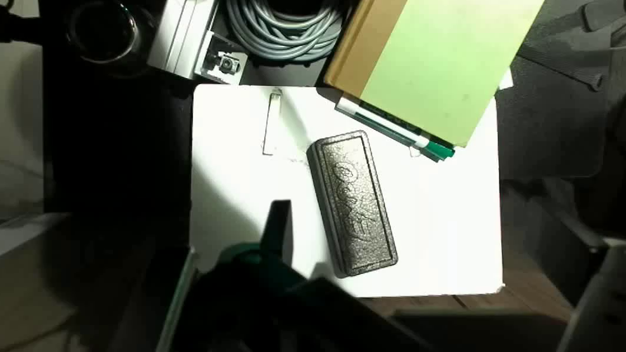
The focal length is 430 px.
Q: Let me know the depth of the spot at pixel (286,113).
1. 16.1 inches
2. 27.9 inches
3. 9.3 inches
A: 1
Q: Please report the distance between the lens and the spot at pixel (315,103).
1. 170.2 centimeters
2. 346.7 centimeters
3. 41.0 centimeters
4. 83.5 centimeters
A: 3
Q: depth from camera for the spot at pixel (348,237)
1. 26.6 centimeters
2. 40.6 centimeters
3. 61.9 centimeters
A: 2
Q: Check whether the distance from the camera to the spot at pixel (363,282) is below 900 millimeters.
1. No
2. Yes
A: 2
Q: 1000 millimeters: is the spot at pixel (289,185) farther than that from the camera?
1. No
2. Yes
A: 1
